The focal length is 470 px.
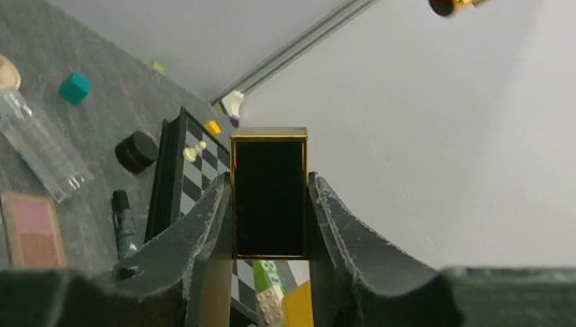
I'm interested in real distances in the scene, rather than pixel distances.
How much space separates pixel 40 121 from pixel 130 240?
0.489 ft

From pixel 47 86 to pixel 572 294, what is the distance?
586 mm

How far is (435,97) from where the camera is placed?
834 mm

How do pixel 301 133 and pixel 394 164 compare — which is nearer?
pixel 301 133

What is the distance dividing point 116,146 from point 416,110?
528 mm

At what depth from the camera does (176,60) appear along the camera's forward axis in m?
0.917

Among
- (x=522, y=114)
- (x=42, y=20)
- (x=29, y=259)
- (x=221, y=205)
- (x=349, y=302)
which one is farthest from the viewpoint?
(x=522, y=114)

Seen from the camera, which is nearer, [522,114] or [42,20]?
[42,20]

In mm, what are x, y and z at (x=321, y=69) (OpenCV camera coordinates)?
(71, -198, 969)

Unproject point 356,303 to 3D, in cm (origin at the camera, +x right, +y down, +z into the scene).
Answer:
(0.8, 1.7, 5.9)

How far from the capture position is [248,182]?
13.5 centimetres

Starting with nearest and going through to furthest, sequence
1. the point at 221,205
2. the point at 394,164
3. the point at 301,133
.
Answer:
the point at 221,205 → the point at 301,133 → the point at 394,164

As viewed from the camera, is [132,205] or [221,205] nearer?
[221,205]

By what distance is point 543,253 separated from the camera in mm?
694

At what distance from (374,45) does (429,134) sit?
0.737ft

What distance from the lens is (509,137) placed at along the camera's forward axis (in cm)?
75.6

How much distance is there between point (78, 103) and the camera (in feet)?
1.848

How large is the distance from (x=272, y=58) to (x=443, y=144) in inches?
16.21

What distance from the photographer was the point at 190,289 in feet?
0.229

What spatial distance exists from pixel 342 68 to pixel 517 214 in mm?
427

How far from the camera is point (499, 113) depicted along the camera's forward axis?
77.4cm

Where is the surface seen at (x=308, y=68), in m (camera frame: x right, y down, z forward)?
(0.044, -0.204, 0.986)

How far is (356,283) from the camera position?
0.217 ft
